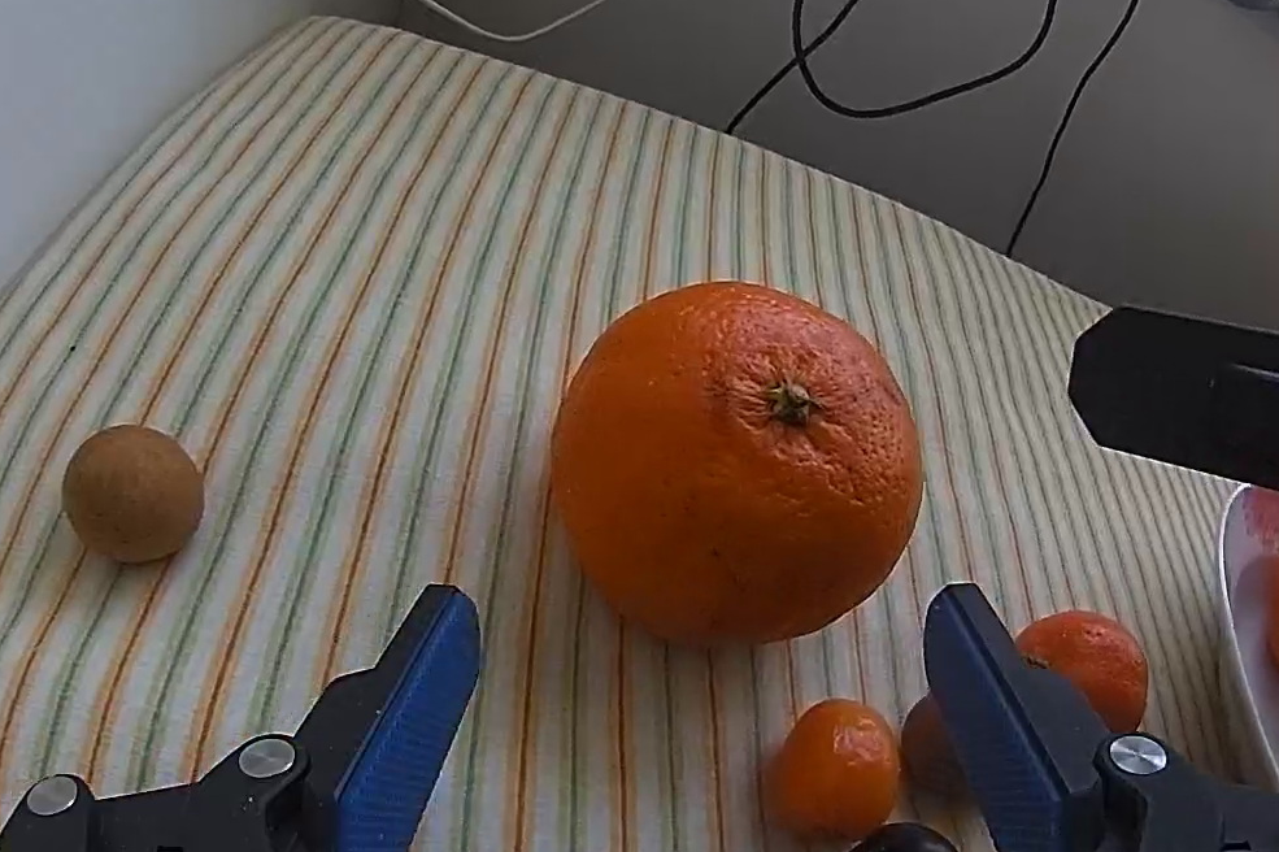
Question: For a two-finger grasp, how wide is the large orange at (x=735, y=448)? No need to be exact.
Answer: 67 mm

